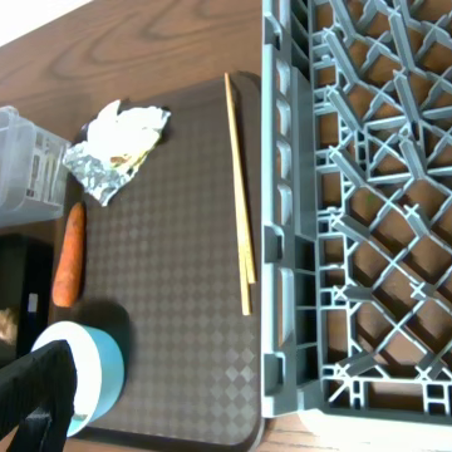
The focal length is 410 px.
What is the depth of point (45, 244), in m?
0.551
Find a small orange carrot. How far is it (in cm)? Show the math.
Location: (70, 261)
Endpoints: (63, 307), (80, 204)
Span in the image = sqrt((80 - 63)^2 + (307 - 204)^2) = 104 px
Actual span ≈ 13.3 cm
Distance = focal length * actual span / span in the image = 410 * 13.3 / 104 = 52.4 cm
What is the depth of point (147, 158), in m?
0.513
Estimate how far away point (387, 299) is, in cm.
35.7
